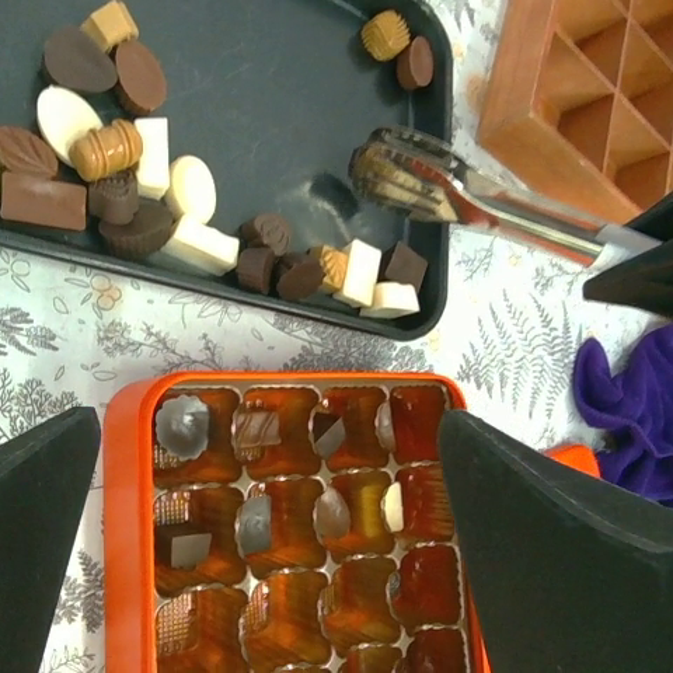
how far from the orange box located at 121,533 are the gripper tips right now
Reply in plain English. The orange box located at 121,533 is 14 cm away.
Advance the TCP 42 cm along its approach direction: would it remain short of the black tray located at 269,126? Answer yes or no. no
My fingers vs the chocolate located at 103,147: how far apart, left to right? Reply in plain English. 8 cm left, more or less.
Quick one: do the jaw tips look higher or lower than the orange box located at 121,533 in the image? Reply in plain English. The jaw tips are higher in the image.
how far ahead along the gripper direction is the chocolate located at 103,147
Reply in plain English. 16 cm in the pointing direction.
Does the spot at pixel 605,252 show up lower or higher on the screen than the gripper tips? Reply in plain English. In the frame, the spot at pixel 605,252 appears higher than the gripper tips.
